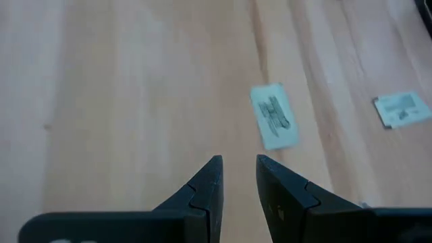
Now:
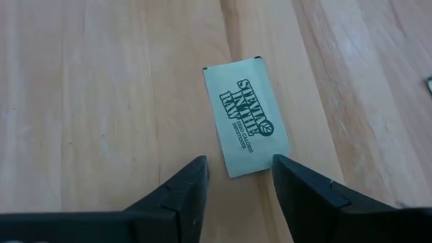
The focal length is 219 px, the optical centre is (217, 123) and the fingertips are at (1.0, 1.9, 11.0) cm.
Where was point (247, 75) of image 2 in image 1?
[274, 94]
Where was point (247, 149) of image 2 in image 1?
[275, 135]
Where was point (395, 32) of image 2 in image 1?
[358, 70]
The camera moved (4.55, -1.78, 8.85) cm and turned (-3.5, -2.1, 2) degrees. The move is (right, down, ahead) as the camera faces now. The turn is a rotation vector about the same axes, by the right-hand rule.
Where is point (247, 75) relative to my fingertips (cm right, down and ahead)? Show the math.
Match in image 1: (274, 94)
Lens distortion: small
Corrected for the turn = (274, 94) rotated by (3.5, 2.1, -2) degrees = (282, 78)
Shift in x = 282 - 247 = 35 px
Pixels from centre = 282 - 217 = 65 px
Depth = (focal length × move right - pixels from centre × move ahead) / shift = (219 × 4.55 - 65 × 8.85) / 35 = (996.45 - 575.25) / 35 = 421.2 / 35 = 12.0 cm
Right of the camera = (x - centre x) × depth / focal length = (247 - 217) × 12.0 / 219 = 1.6 cm
Down from the camera = (y - centre y) × depth / focal length = (75 - 123) × 12.0 / 219 = -2.6 cm
Offset = (right, down, depth) - fingertips = (1.6, -2.6, 12.0) - (1.0, 1.9, 11.0) = (0.6, -4.5, 1.0) cm
If I closed now, would that point be between the fingertips? no
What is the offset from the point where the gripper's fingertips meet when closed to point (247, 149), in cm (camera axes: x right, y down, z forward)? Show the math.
Match in image 1: (275, 135)
Lens distortion: small
Corrected for the turn = (275, 135) rotated by (3.5, 2.1, -2) degrees = (284, 119)
Shift in x = 284 - 247 = 37 px
Pixels from centre = 284 - 217 = 67 px
Depth = (focal length × move right - pixels from centre × move ahead) / shift = (219 × 4.55 - 67 × 8.85) / 37 = (996.45 - 592.95) / 37 = 403.5 / 37 = 10.9 cm
Right of the camera = (x - centre x) × depth / focal length = (247 - 217) × 10.9 / 219 = 1.5 cm
Down from the camera = (y - centre y) × depth / focal length = (149 - 123) × 10.9 / 219 = 1.3 cm
Offset = (right, down, depth) - fingertips = (1.5, 1.3, 10.9) - (1.0, 1.9, 11.0) = (0.5, -0.6, -0.1) cm
If I closed now, would that point be between the fingertips? yes
